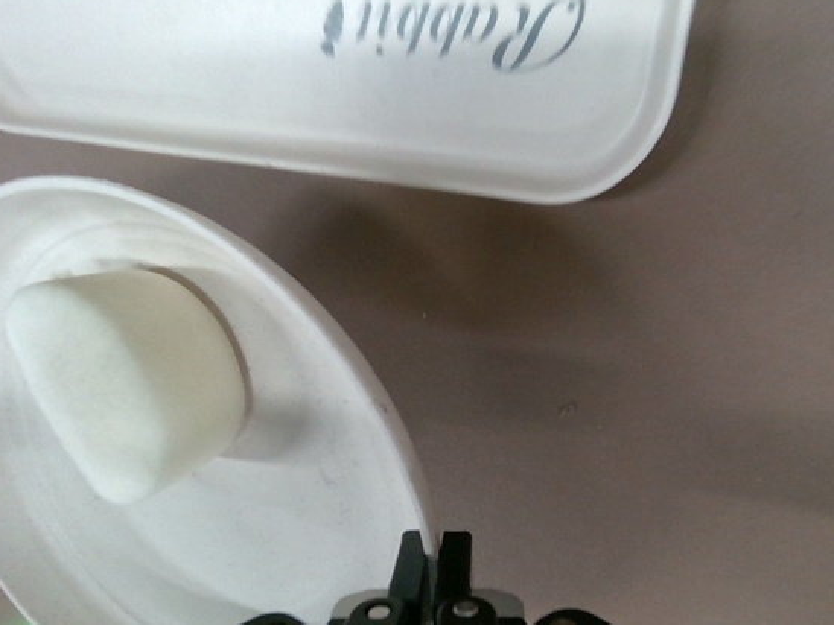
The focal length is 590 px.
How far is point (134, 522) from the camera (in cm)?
21.4
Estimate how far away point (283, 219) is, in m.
0.23
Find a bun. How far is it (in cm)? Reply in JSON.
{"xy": [130, 383], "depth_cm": 16.0}
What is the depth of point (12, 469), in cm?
20.7
